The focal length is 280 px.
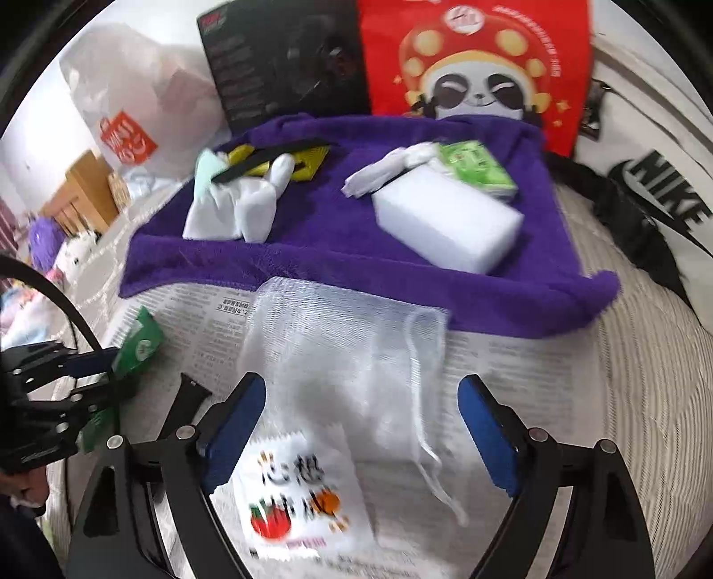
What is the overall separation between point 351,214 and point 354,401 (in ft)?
0.440

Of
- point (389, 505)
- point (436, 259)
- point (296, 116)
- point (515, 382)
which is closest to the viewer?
point (389, 505)

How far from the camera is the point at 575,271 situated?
109mm

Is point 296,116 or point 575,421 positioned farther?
point 296,116

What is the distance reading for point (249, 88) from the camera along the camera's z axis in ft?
0.807

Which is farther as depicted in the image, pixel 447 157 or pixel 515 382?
pixel 447 157

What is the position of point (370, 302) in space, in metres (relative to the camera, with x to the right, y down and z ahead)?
(0.005, 0.000, 0.145)

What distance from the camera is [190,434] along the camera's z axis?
6.4 cm

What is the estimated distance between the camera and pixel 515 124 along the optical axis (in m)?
0.189

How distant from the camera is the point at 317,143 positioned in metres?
0.232

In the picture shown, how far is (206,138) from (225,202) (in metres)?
0.230

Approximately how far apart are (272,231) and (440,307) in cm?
14.0

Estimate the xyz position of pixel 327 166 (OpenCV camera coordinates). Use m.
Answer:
(-0.034, -0.134, 0.245)

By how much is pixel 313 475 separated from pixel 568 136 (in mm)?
355

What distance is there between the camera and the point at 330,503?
97 mm

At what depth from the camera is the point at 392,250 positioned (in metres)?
0.172

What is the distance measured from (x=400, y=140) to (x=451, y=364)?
0.741ft

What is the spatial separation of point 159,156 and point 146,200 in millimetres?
88

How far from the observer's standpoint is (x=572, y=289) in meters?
0.100

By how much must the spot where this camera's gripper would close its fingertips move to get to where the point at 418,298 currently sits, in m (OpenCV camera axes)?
(0.027, -0.039, 0.002)

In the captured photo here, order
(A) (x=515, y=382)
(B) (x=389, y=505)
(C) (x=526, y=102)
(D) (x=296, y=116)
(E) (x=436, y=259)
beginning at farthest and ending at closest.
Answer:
(D) (x=296, y=116), (C) (x=526, y=102), (E) (x=436, y=259), (A) (x=515, y=382), (B) (x=389, y=505)

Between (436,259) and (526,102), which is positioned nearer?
(436,259)

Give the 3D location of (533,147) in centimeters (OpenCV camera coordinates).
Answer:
(16.0, -14.5, 18.8)

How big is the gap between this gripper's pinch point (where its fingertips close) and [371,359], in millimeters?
12

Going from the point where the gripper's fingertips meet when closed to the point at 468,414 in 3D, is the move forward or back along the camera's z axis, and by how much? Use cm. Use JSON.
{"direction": "back", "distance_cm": 3.4}

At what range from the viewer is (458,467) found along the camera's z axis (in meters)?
0.101

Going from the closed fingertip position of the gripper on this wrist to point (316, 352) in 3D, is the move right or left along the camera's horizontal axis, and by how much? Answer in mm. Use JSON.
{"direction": "left", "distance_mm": 25}
